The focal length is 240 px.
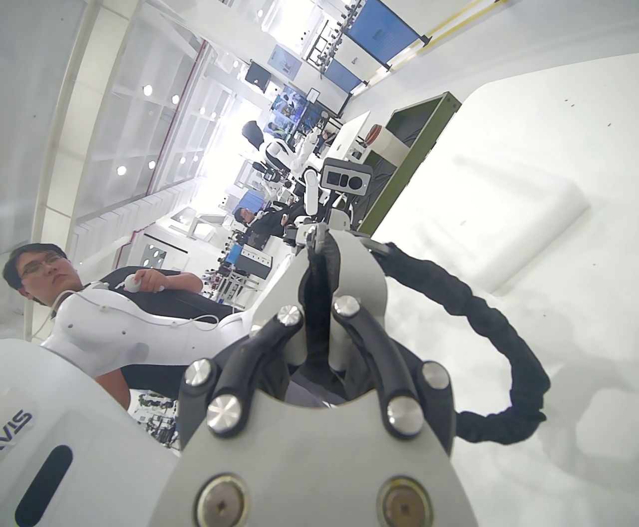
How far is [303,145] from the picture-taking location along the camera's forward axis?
2046 mm

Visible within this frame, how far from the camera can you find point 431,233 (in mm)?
460

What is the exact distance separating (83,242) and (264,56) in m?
4.746

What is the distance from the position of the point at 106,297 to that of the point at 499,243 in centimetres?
60.5

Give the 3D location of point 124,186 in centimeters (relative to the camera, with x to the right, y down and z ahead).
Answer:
(-416.7, -143.6, 485.4)

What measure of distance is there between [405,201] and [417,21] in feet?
11.905

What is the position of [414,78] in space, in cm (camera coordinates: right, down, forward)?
(120.0, -224.4, 294.0)

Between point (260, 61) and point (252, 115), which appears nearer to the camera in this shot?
point (260, 61)

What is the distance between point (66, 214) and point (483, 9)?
625.1 centimetres

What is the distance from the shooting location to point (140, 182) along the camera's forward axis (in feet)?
17.333

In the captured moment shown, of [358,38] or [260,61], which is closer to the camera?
[358,38]

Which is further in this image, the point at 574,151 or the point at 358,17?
the point at 358,17

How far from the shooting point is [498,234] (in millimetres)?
336

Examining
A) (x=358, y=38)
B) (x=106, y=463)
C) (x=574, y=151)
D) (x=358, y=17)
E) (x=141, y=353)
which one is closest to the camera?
(x=106, y=463)

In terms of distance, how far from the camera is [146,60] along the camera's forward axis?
3975mm

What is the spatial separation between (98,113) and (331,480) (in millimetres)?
5317

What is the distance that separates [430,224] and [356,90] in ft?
17.573

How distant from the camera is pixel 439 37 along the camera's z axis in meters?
2.717

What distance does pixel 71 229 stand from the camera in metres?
3.755

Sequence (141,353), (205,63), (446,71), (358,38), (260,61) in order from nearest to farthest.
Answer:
(141,353) < (446,71) < (358,38) < (260,61) < (205,63)

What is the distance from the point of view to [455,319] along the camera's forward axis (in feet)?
1.162

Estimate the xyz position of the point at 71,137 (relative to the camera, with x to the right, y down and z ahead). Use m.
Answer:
(-3.888, -1.818, 3.375)

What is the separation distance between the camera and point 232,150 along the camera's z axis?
19.407 ft
